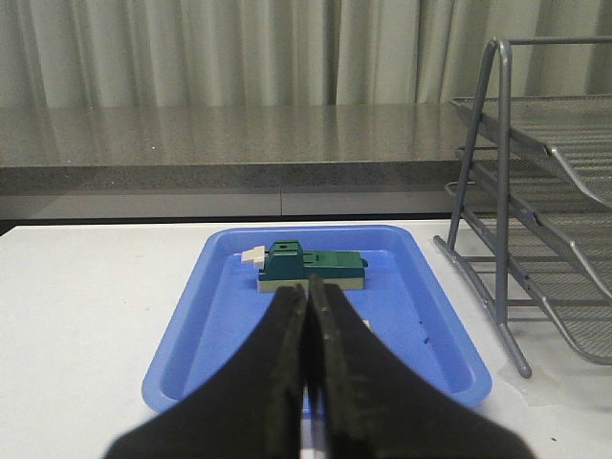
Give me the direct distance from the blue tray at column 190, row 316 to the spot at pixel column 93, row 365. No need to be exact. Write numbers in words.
Nine centimetres.
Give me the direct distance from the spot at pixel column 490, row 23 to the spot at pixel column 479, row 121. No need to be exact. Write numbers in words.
Eighty-nine centimetres.
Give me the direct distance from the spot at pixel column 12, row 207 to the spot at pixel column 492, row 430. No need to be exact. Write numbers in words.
Eighty centimetres.
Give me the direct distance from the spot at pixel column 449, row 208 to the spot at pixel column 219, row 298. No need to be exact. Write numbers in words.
Thirty-nine centimetres.
